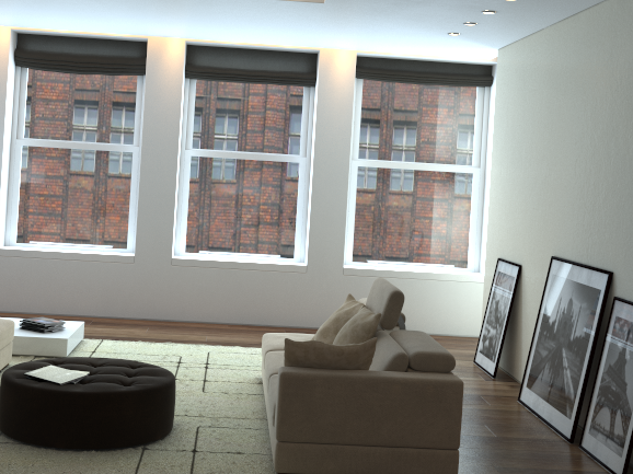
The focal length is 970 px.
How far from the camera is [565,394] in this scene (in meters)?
6.76

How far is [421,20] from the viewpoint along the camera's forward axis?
8026 millimetres

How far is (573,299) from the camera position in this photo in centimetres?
700

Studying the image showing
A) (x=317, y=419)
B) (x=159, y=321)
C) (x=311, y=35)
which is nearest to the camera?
(x=317, y=419)

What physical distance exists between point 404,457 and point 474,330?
550cm

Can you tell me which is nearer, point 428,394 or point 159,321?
point 428,394

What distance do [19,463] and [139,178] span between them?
5.38 metres

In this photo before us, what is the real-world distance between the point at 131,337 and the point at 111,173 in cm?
215

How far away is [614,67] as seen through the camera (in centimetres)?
654

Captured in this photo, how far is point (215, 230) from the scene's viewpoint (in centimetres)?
1071

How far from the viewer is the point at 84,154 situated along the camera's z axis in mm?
10537

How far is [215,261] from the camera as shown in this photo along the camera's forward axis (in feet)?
34.1

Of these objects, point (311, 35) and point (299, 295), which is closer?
point (311, 35)

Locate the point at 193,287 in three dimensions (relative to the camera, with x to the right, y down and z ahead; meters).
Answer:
(-1.32, 0.53, 10.40)

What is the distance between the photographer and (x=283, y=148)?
10745mm

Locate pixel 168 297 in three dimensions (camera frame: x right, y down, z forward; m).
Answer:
(-1.58, 0.64, 10.38)

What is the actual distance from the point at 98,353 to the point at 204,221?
271cm

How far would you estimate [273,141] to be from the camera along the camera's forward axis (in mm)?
10734

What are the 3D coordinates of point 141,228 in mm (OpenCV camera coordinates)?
(-1860, -94, 10310)

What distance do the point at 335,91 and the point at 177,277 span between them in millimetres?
2613

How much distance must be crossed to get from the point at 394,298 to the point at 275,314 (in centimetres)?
432

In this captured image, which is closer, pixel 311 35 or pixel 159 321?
pixel 311 35

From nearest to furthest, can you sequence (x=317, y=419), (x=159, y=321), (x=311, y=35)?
(x=317, y=419)
(x=311, y=35)
(x=159, y=321)
